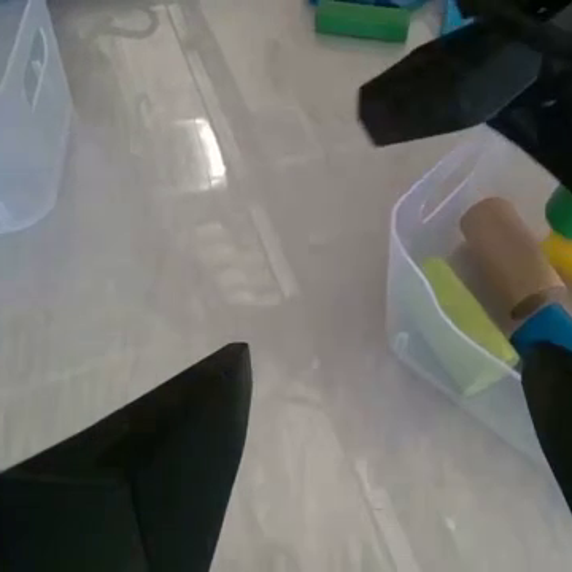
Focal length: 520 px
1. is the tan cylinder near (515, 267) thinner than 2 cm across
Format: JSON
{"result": false}
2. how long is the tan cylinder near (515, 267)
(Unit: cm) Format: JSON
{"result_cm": 6.5}
